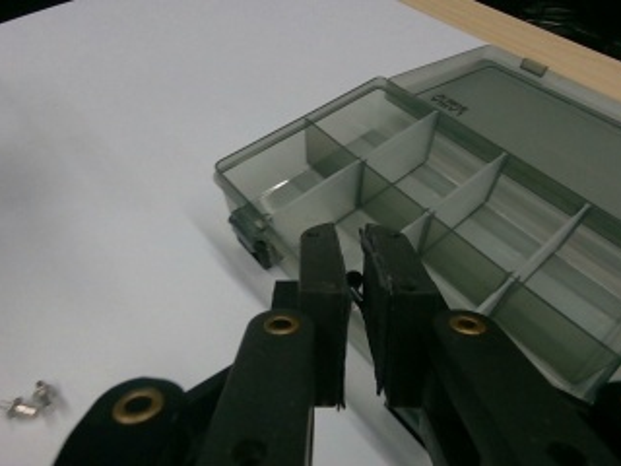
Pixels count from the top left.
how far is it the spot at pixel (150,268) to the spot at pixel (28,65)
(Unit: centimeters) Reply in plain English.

In the real scene, the spot at pixel (150,268) and the spot at pixel (28,65) are separated by 26.0 centimeters, point to point.

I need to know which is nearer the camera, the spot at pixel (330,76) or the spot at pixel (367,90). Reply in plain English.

From the camera's viewpoint, the closer of the spot at pixel (330,76) and the spot at pixel (367,90) is the spot at pixel (367,90).

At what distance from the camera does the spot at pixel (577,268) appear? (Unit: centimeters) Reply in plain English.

The depth of the spot at pixel (577,268) is 23.0 centimeters.

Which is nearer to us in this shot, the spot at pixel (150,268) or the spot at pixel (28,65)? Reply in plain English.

Measured from the camera, the closer of the spot at pixel (150,268) and the spot at pixel (28,65) is the spot at pixel (150,268).

